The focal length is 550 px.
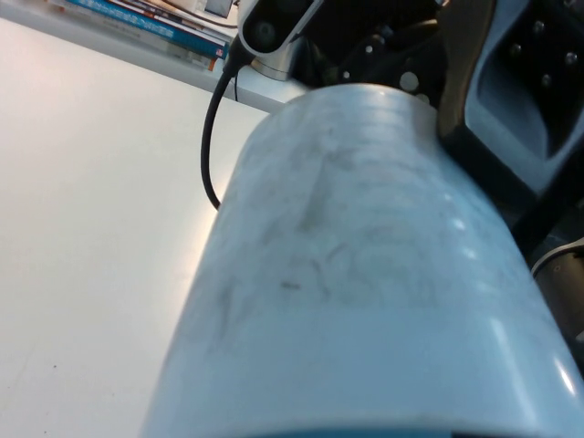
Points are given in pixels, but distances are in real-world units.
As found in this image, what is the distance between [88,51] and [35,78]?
0.553ft

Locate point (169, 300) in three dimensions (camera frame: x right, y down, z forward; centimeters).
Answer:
(-10.4, 6.0, 48.1)

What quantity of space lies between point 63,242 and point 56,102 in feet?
0.838

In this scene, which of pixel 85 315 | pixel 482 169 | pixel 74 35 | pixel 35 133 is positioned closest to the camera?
pixel 482 169

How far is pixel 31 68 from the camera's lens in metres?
0.699

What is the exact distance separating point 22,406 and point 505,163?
0.344 meters

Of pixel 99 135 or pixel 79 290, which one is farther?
pixel 99 135

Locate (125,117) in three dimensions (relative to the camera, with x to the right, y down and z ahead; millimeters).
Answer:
(-210, -147, 717)

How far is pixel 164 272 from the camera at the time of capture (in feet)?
1.663

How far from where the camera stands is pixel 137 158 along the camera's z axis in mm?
645

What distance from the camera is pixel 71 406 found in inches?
14.49

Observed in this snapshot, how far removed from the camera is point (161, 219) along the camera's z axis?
56.9 cm

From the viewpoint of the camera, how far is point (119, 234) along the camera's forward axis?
1.713ft

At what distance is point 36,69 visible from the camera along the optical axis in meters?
0.703

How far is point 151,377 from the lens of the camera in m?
0.411

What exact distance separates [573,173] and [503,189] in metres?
0.025

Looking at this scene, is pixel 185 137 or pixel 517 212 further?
pixel 185 137
